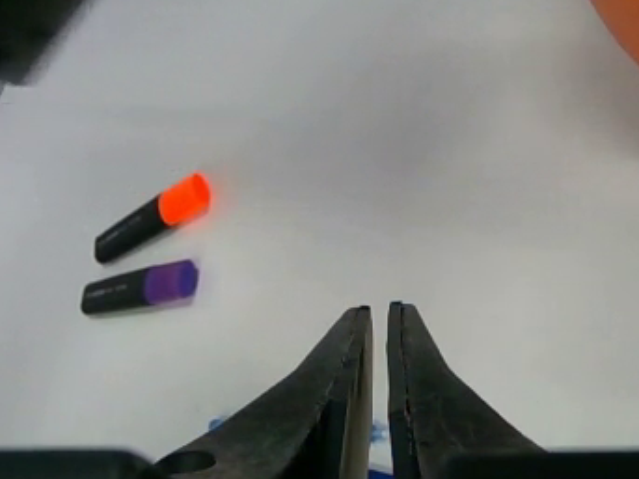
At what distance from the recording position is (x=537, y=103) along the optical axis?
371 mm

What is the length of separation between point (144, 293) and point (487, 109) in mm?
249

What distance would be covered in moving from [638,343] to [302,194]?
0.224 m

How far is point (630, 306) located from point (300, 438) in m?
0.259

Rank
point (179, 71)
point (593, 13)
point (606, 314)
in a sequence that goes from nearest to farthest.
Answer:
point (606, 314)
point (593, 13)
point (179, 71)

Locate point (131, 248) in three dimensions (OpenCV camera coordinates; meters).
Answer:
(-0.130, 0.006, 0.534)

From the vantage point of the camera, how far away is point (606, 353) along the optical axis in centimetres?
30.4

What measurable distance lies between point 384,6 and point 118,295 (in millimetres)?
258

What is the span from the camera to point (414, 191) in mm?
401

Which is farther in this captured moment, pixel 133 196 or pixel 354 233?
pixel 133 196

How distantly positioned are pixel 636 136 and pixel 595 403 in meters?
0.125

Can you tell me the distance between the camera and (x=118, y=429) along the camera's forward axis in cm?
48.1

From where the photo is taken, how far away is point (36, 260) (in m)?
0.614

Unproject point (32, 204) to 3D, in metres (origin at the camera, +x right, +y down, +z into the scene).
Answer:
(-0.240, -0.030, 0.651)

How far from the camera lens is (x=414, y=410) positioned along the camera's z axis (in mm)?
92

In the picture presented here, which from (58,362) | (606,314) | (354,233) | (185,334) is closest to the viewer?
(606,314)

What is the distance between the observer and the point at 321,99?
0.475 meters

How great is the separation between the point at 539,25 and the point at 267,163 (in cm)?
19.2

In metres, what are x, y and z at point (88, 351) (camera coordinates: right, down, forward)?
(-0.158, 0.077, 0.530)

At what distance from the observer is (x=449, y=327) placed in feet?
1.171

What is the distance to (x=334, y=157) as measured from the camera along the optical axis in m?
0.450

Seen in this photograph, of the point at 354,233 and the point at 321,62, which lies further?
the point at 321,62

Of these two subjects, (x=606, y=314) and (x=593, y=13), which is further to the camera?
(x=593, y=13)
